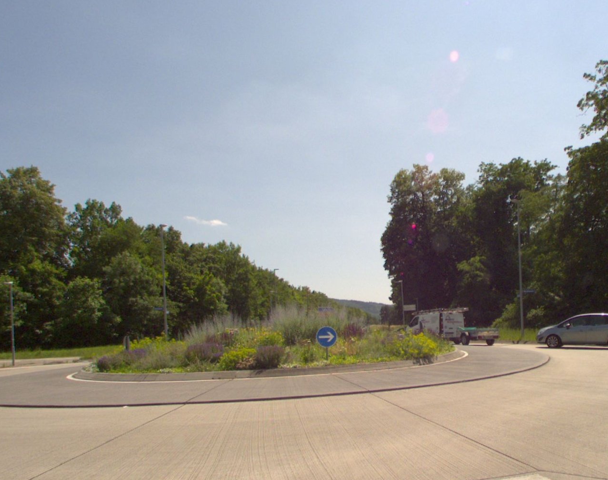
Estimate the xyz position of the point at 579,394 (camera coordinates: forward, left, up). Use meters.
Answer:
(7.40, -5.01, -2.71)

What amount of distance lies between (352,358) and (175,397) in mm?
5185

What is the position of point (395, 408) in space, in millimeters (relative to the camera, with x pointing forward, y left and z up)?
(7085, -1483, -2673)

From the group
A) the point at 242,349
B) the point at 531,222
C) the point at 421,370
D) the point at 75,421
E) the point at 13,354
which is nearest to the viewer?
the point at 75,421

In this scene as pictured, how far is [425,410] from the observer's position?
269 inches

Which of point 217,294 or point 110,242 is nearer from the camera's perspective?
point 110,242

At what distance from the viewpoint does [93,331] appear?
163ft

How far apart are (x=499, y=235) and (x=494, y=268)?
14.2ft

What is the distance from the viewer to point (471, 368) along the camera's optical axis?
37.2ft

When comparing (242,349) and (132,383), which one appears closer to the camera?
(132,383)

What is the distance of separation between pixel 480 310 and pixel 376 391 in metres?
44.4

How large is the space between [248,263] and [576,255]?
54005 mm

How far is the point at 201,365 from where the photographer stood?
12.6 m

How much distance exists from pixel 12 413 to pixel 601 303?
119 feet

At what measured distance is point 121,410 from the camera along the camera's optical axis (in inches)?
334

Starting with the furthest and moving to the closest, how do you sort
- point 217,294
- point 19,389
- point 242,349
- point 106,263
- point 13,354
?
point 217,294 → point 106,263 → point 13,354 → point 242,349 → point 19,389

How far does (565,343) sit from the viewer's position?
62.3 ft

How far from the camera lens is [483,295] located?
48.4m

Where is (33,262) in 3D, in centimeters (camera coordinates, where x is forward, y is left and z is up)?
(4772, 2389, -251)

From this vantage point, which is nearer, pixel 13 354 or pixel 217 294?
pixel 13 354

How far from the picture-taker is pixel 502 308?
47.3 m

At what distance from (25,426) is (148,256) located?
55571 mm

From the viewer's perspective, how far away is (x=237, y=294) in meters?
74.5
